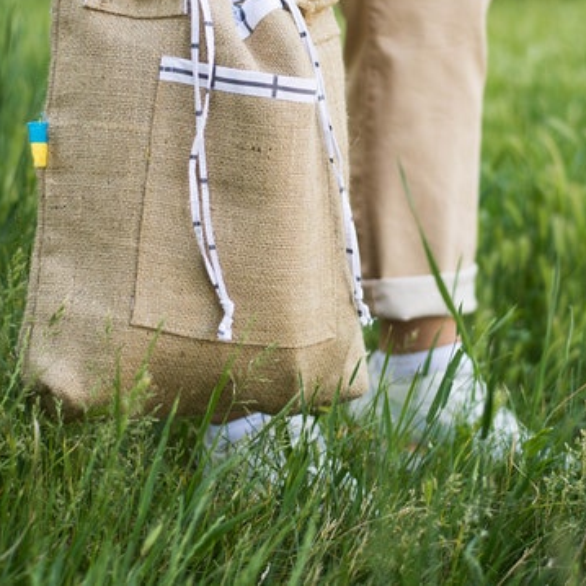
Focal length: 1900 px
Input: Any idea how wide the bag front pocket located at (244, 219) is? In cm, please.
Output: about 19.9 cm
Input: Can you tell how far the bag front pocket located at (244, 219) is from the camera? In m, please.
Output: about 1.954 m
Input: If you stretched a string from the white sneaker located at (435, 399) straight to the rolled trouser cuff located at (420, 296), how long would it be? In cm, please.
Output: about 26.5 cm
